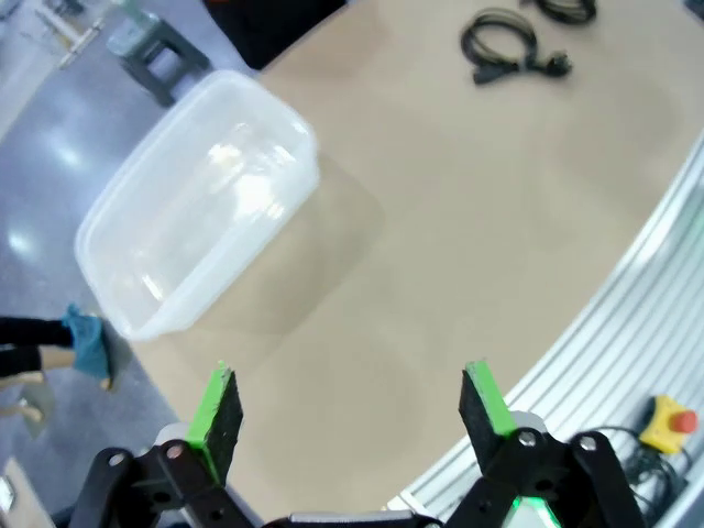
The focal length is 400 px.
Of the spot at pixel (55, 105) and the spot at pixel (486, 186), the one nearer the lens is the spot at pixel (486, 186).
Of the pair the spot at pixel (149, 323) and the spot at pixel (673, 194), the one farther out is the spot at pixel (673, 194).
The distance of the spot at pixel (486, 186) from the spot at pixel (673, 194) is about 430 millimetres.
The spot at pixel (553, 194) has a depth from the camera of 469 millimetres.
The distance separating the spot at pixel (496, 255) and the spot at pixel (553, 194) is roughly 118 millimetres.
